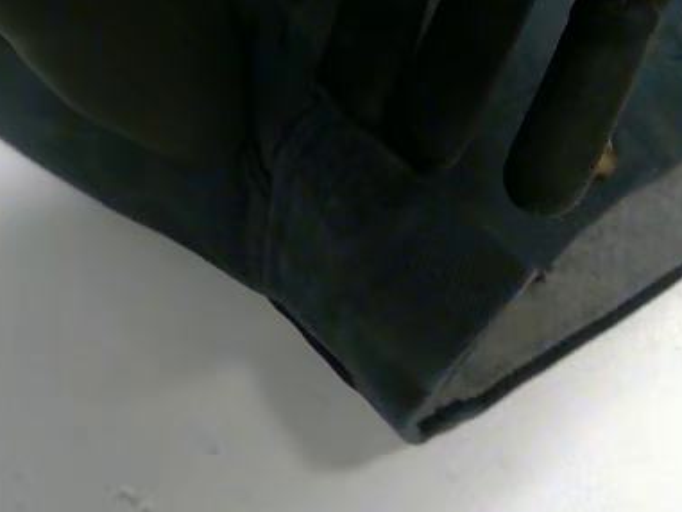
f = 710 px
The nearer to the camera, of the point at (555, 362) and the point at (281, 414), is the point at (281, 414).
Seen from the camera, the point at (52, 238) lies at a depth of 138 mm.
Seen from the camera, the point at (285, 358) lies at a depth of 148 mm.
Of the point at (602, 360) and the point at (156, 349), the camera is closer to the point at (156, 349).
